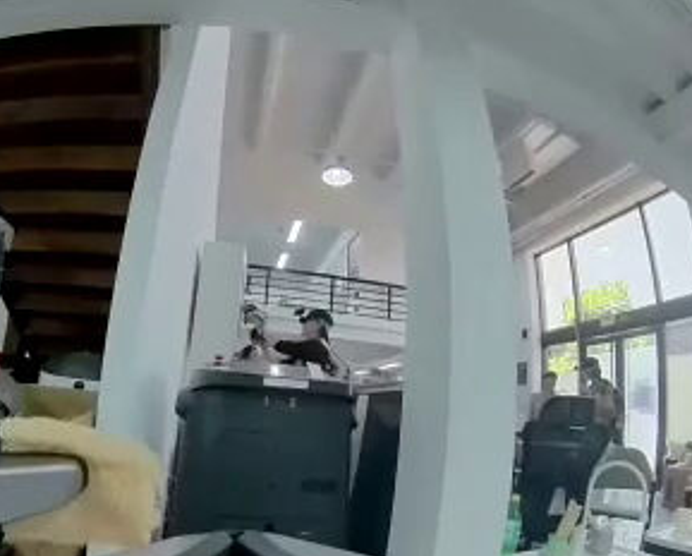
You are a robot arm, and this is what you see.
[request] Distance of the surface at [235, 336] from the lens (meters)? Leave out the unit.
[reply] 2.004
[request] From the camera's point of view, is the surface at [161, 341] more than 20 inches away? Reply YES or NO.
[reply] YES
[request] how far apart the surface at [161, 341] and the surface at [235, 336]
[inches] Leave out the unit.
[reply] 35.4
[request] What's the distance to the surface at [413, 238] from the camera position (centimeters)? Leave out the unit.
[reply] 116.5
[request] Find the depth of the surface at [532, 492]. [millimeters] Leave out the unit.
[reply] 1682
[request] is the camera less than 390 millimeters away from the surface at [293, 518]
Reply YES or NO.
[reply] NO
